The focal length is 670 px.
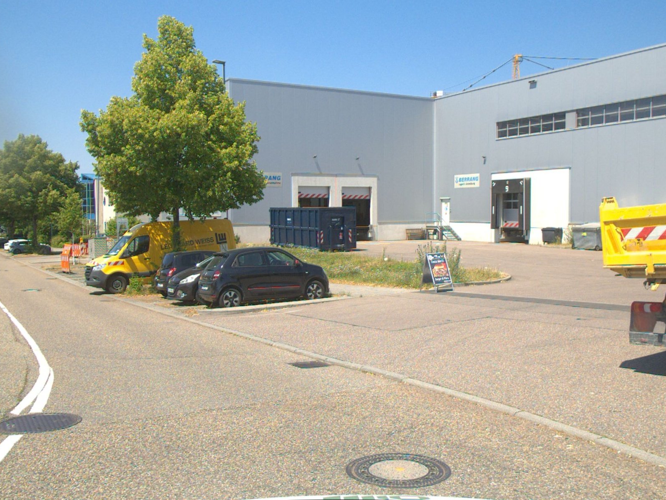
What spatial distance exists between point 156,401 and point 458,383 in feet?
11.1

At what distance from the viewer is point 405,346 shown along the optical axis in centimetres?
1041

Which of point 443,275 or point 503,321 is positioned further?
point 443,275

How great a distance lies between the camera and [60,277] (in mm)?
36458

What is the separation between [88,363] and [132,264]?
16419 millimetres

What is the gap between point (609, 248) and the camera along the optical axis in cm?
752

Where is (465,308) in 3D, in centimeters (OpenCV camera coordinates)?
(288, 122, 1456)

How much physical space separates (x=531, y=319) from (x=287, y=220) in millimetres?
30091

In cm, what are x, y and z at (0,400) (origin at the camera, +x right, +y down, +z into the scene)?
(-357, 154, 727)

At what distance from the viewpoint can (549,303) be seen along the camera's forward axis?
1446 centimetres

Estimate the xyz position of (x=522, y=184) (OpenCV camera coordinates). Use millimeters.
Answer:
(13364, -4372, 47210)

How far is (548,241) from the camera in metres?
45.2

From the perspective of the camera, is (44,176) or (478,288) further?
(44,176)

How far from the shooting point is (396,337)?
1144cm

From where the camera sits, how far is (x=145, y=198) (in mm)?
23548

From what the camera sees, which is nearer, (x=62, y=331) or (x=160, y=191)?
(x=62, y=331)

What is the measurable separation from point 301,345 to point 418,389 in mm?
3815

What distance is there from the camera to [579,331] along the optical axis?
1092 cm

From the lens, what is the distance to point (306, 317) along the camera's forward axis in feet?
49.5

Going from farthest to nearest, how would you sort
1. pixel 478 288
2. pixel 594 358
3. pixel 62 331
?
1. pixel 478 288
2. pixel 62 331
3. pixel 594 358

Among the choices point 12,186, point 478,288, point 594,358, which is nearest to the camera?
point 594,358

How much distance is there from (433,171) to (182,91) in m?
36.6

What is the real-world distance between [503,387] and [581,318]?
5.64 metres
